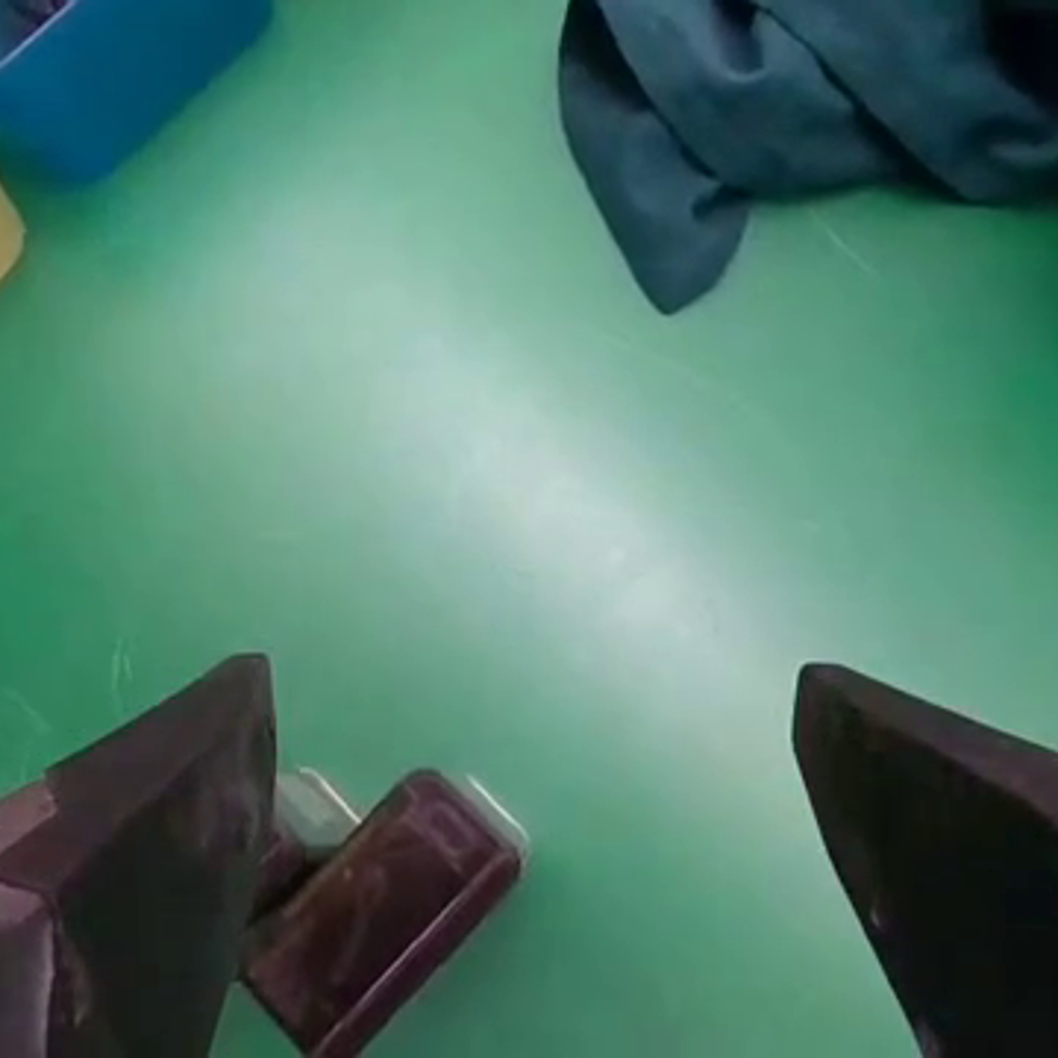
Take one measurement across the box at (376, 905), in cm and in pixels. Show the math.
Actual size ≈ 3.0 cm
Edge pixels: (330, 859), (436, 965)
Apparent size = √((436 - 330)² + (965 - 859)²) = 150 px
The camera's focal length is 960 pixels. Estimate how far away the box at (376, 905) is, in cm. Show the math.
Distance = focal length · actual size / apparent size = 960 · 3.0 / 150 = 19.2 cm
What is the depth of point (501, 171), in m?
0.331
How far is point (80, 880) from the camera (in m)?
0.062
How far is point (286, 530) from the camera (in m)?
0.303
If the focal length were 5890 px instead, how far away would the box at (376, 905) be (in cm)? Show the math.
Distance = focal length · actual size / apparent size = 5890 · 3.0 / 150 = 117.8 cm
